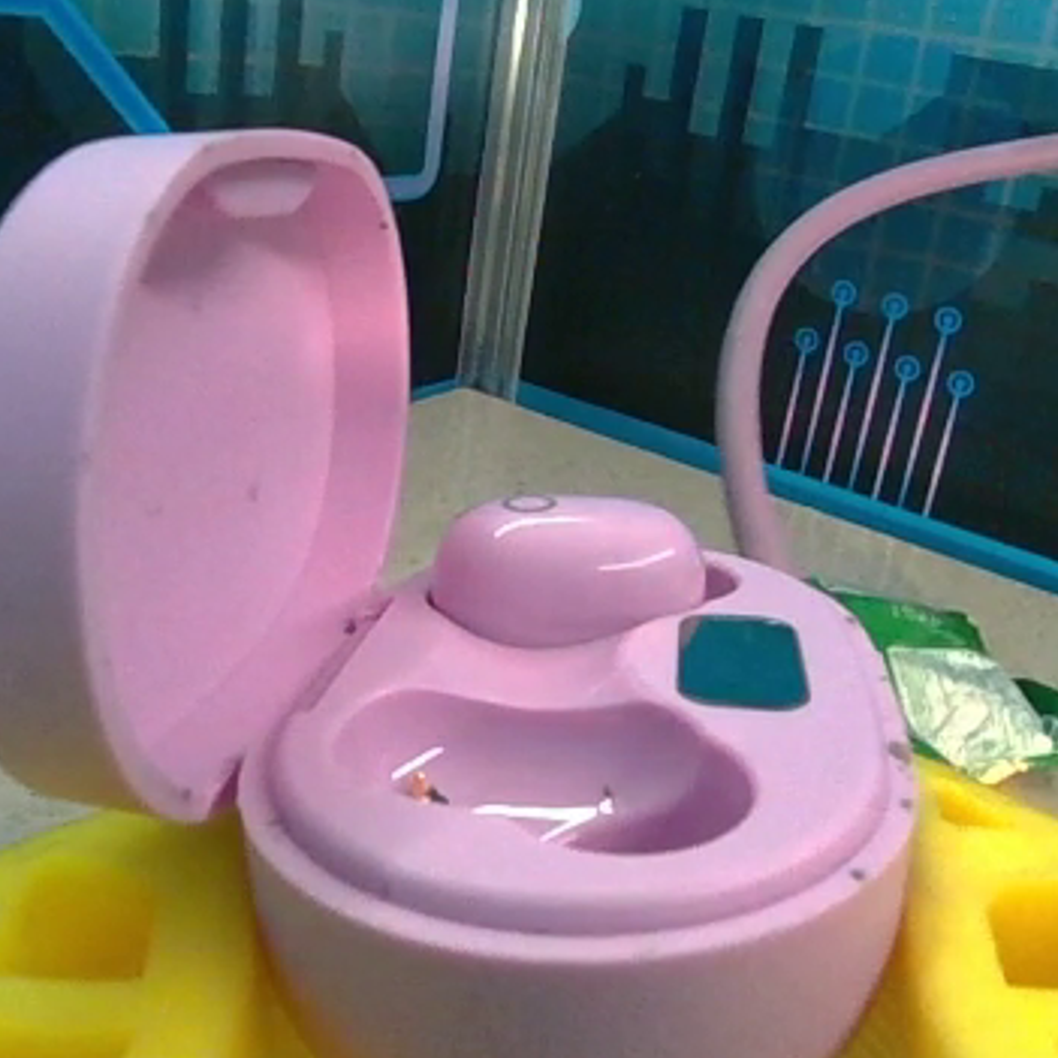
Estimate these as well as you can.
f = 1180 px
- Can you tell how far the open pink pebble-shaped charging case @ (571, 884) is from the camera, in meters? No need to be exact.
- The camera is 0.05m from the open pink pebble-shaped charging case @ (571, 884).
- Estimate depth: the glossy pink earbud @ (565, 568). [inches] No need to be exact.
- I'd say 3in.
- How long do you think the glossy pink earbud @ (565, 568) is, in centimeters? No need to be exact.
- It's 2cm long.
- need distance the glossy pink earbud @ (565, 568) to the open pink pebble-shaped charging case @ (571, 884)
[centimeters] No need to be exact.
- Estimated: 3cm.
